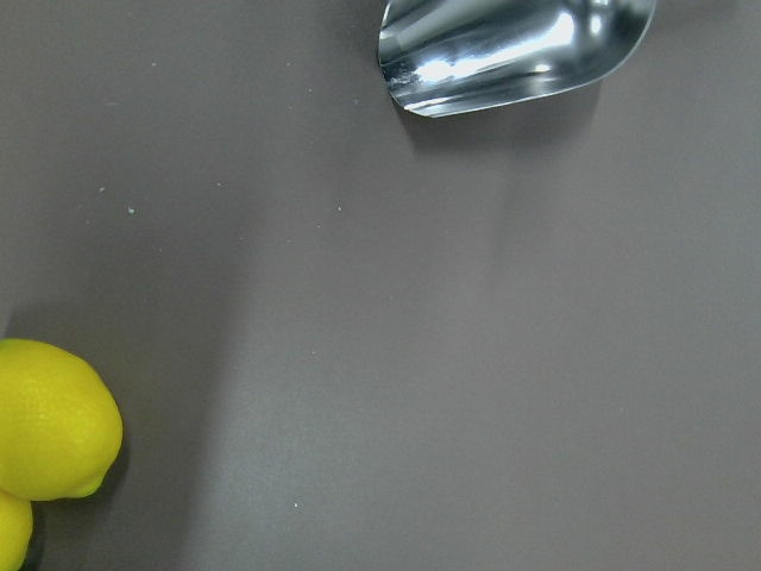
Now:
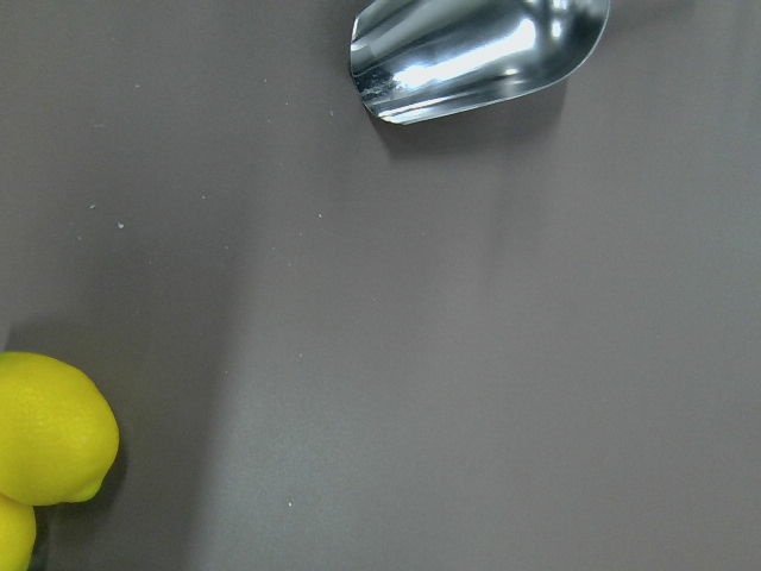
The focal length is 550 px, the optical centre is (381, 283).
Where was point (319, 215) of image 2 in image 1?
[338, 209]
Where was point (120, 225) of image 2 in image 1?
[131, 210]
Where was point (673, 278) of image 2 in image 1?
[698, 289]
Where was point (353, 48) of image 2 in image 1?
[382, 35]
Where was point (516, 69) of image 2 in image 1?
[550, 66]
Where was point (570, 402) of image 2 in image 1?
[587, 411]
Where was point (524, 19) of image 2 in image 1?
[563, 13]
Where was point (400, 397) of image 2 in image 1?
[413, 400]
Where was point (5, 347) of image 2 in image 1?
[5, 334]
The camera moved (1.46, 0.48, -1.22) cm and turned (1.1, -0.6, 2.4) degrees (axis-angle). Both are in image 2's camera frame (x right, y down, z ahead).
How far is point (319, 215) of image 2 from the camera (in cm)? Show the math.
Same point in image 1: (338, 209)
Lens distortion: small
With the camera's turn undone = (338, 209) rotated by (-1.1, 0.6, -2.4) degrees = (341, 222)
Shift in x = 341 - 319 = 22 px
Pixels from centre = 341 - 381 = -40 px
Depth = (focal length × move right - pixels from centre × move ahead) / shift = (550 × 1.46 - (-40) × (-1.22)) / 22 = (803 - 48.8) / 22 = 754.2 / 22 = 34.3 cm
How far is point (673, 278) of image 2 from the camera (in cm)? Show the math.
Same point in image 1: (698, 289)
Lens distortion: small
With the camera's turn undone = (698, 289) rotated by (-1.1, 0.6, -2.4) degrees = (706, 286)
Shift in x = 706 - 673 = 33 px
Pixels from centre = 706 - 381 = 325 px
Depth = (focal length × move right - pixels from centre × move ahead) / shift = (550 × 1.46 - 325 × (-1.22)) / 33 = (803 - (-396.5)) / 33 = 1199.5 / 33 = 36.3 cm
